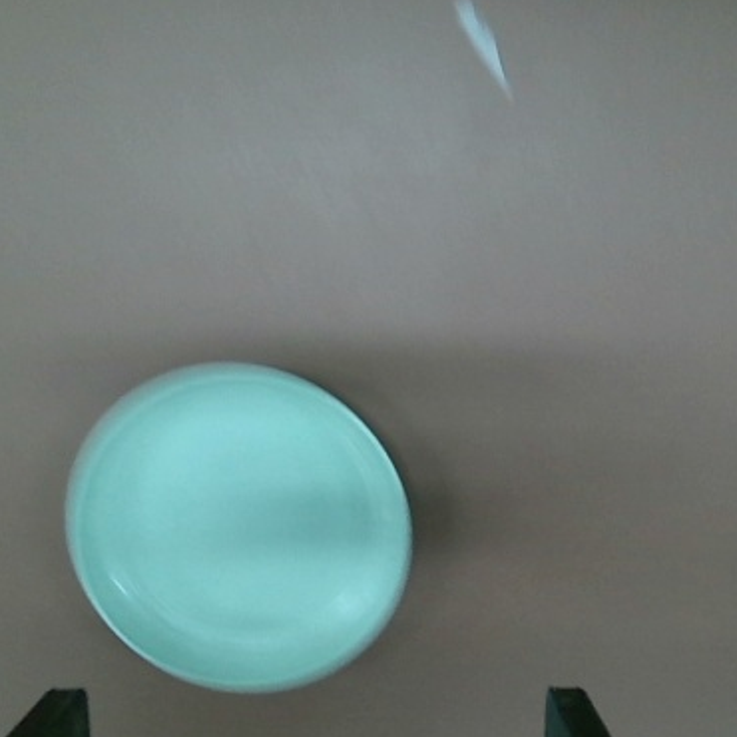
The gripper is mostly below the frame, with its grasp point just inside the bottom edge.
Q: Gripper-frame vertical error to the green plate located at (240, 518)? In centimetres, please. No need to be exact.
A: down: 3 centimetres
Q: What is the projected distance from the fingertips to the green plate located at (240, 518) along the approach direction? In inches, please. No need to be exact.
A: approx. 12 inches
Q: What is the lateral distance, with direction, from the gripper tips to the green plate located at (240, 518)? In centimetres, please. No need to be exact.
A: left: 7 centimetres
